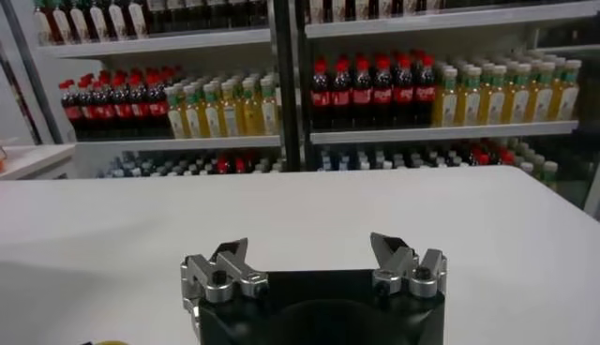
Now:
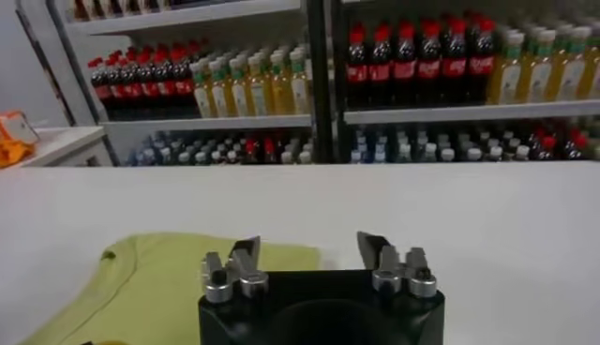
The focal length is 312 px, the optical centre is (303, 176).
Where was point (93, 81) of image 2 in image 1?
[63, 101]
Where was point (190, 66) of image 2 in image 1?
[165, 89]
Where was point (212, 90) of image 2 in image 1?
[186, 112]
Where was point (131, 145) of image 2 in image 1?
[99, 166]
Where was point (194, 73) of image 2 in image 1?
[169, 96]
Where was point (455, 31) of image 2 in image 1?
[402, 65]
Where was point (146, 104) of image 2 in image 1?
[119, 125]
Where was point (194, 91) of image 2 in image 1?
[168, 113]
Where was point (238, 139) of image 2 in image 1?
[209, 159]
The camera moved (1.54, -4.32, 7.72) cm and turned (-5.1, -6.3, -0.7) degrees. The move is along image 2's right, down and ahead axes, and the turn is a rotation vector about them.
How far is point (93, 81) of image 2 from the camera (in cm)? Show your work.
Same point in image 1: (63, 101)
Lens distortion: small
Without the rotation = (63, 101) rotated by (5.1, 6.3, 0.7) degrees = (110, 75)
Disparity in x = 110 - 93 = 17 px
Pixels from centre = 110 - 303 = -193 px
Depth = (focal length × move right - pixels from centre × move ahead) / disparity = (312 × 1.54 - (-193) × 7.72) / 17 = (480.48 - (-1489.96)) / 17 = 1970.44 / 17 = 115.9 cm
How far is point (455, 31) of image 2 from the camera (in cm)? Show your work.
Same point in image 1: (402, 65)
Lens distortion: small
Without the rotation = (402, 65) rotated by (5.1, 6.3, 0.7) degrees = (448, 28)
Disparity in x = 448 - 455 = -7 px, too small to triangulate
Estimated depth ≈ 87.4 cm
